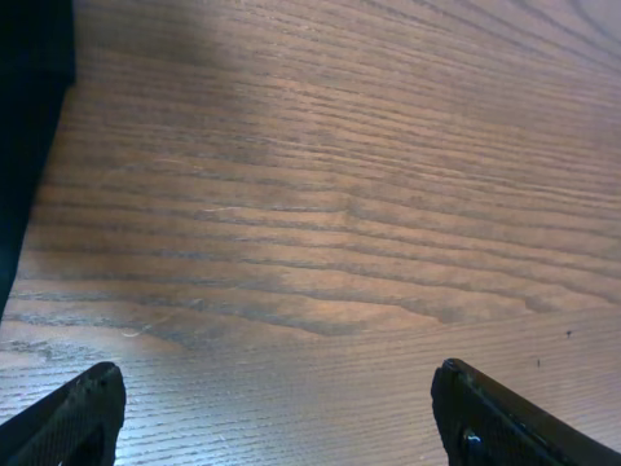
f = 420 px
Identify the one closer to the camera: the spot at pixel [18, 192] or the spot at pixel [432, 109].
The spot at pixel [18, 192] is nearer the lens.

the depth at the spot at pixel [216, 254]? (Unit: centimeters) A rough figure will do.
It's about 21 centimetres away.

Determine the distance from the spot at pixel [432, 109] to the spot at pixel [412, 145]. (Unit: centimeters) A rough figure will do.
That's roughly 3 centimetres.

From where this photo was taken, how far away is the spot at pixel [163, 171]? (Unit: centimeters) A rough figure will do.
I'd say 20 centimetres.

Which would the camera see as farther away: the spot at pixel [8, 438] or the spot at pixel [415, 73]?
The spot at pixel [415, 73] is farther.

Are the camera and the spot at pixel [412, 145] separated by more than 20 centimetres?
Yes

